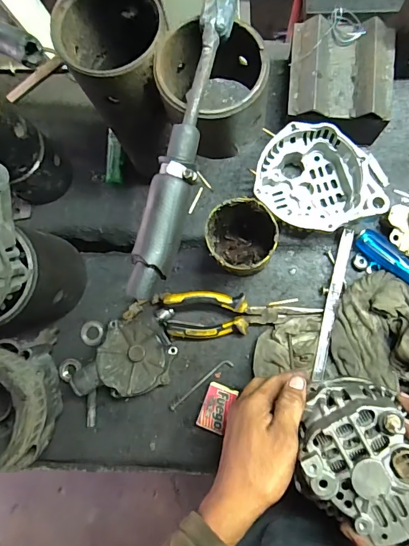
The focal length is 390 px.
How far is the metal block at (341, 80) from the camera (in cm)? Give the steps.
Opposite edges: (368, 19), (368, 146)
True size parallel to the image plane ≈ 15.7 cm
Size in pixels = 146 − 19 = 127 px
Depth = focal length × true size / size in pixels = 390 × 15.7 / 127 = 48.2 cm
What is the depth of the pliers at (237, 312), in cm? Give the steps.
Opposite edges: (156, 315), (320, 315)
True size parallel to the image plane ≈ 20.2 cm
Size in pixels = 320 − 156 = 164 px
Depth = focal length × true size / size in pixels = 390 × 20.2 / 164 = 48.0 cm
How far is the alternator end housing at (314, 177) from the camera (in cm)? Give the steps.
Opposite edges: (254, 181), (388, 181)
True size parallel to the image plane ≈ 16.4 cm
Size in pixels = 388 − 254 = 134 px
Depth = focal length × true size / size in pixels = 390 × 16.4 / 134 = 47.7 cm
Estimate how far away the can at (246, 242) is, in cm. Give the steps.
Opposite edges: (241, 197), (241, 277)
True size parallel to the image plane ≈ 9.2 cm
Size in pixels = 277 − 197 = 80 px
Depth = focal length × true size / size in pixels = 390 × 9.2 / 80 = 44.8 cm
